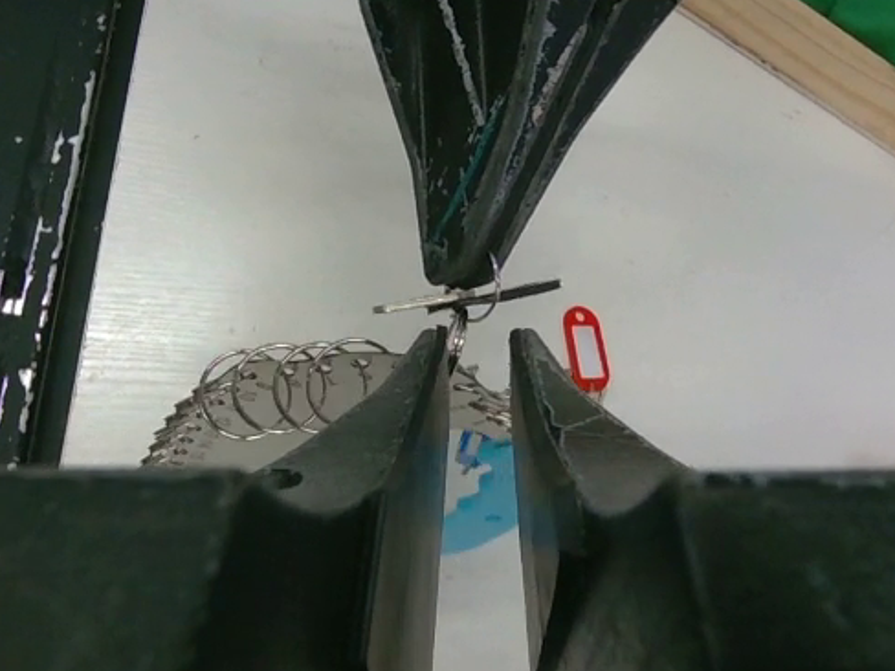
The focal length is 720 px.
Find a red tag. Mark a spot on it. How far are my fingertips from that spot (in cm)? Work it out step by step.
Where the fingertips would meet: pixel (480, 342), depth ≈ 14.9 cm
Red tag: pixel (582, 323), depth ≈ 39.4 cm
Ahead = object depth − fingertip depth = 39.4 − 14.9 = 24.5 cm
Right of the fingertips ≈ 5.3 cm
Down from the fingertips ≈ 1.8 cm
Straight-line distance = √(ahead² + right² + down²) = √(24.5² + 5.3² + 1.8²) = 25.1 cm
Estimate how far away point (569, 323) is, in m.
0.391
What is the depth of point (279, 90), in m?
0.374
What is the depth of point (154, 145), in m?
0.337
